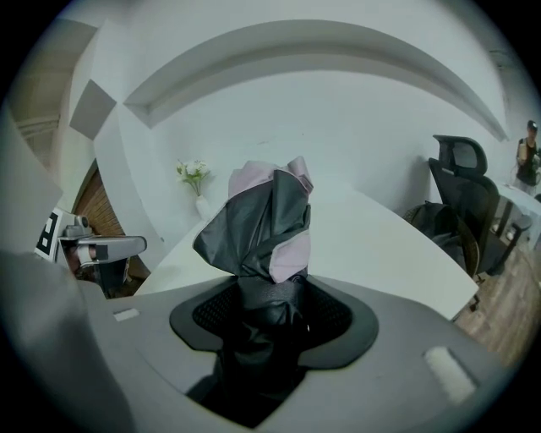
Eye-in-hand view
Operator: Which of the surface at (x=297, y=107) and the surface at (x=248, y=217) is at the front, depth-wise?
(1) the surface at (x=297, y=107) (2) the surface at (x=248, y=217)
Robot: 2
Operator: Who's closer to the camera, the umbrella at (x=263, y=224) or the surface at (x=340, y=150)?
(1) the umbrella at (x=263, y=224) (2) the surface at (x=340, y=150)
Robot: 1
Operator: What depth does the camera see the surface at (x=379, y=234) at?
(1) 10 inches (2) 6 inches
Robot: 1
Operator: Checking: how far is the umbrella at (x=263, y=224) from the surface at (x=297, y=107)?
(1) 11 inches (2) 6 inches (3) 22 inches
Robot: 3
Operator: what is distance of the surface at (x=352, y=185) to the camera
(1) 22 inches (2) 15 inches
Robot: 1
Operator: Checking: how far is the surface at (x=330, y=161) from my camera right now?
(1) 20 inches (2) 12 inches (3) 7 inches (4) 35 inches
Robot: 1
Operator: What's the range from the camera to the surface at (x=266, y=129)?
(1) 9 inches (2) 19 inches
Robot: 2
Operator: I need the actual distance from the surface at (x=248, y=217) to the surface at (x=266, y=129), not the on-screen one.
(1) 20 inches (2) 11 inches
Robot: 1
